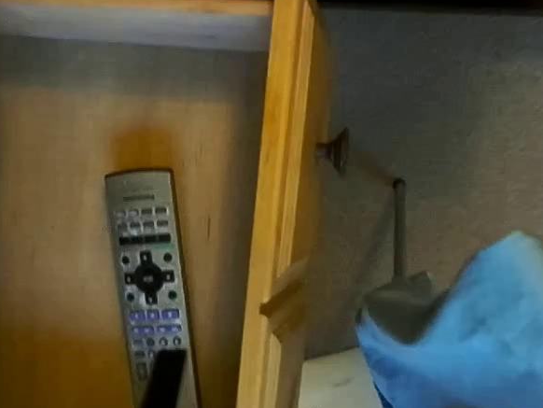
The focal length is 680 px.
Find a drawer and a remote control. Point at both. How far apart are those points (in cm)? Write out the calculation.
Drawer: pixel (132, 80), depth ≈ 51.0 cm
Remote control: pixel (141, 190), depth ≈ 49.4 cm
Offset across the image ≈ 8.5 cm
Depth offset = 51.0 - 49.4 = 1.6 cm
Straight-line distance = √(offset across the image² + depth offset²) = √(8.5² + 1.6²) = 8.6 cm
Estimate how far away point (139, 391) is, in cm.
53.2
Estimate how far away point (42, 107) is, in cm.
53.0
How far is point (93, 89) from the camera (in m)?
0.52
